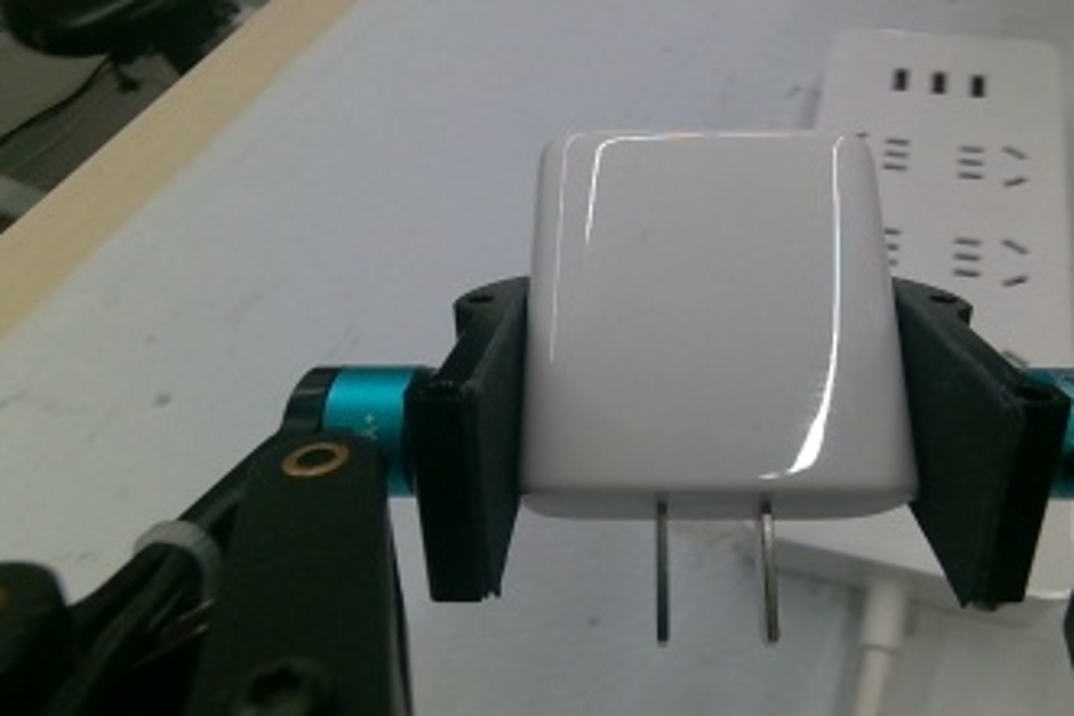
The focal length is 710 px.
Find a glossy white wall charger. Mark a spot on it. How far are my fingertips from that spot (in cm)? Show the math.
Where the fingertips would meet: at (701, 372), depth ≈ 11.4 cm
Glossy white wall charger: at (714, 382), depth ≈ 9.1 cm
Forward = object depth − fingertip depth = 9.1 − 11.4 = -2.3 cm
Right of the fingertips ≈ 0.0 cm
Down from the fingertips ≈ 0.0 cm
Total distance = √(forward² + right² + down²) = √((-2.3)² + 0.0² + 0.0²) = 2.3 cm
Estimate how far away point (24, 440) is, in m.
0.266
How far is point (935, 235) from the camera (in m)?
0.232
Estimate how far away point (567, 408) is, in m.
0.090
